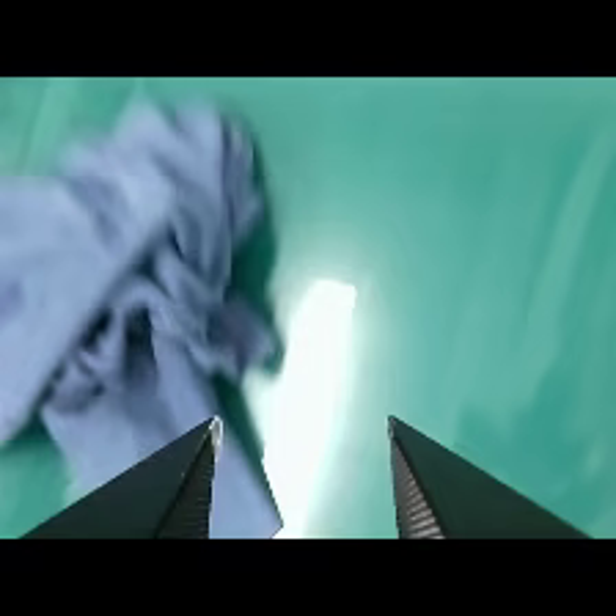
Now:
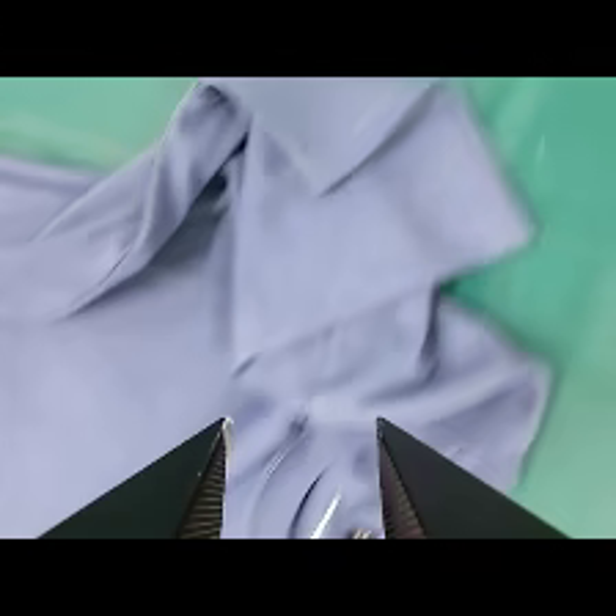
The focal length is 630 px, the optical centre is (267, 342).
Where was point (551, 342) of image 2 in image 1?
out of view
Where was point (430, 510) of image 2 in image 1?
on the gripper
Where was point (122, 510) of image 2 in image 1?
on the gripper
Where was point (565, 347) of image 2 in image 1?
out of view
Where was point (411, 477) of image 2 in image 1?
on the gripper
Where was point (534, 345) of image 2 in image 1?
out of view
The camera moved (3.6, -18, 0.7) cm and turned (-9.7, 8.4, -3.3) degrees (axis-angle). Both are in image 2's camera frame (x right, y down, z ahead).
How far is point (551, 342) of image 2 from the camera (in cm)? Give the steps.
In image 1: out of view, so can't triangulate
Depth by eye ≈ 34.2 cm
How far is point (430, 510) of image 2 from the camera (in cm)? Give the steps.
In image 1: it moves with the camera, so can't triangulate
Depth by eye ≈ 12.8 cm
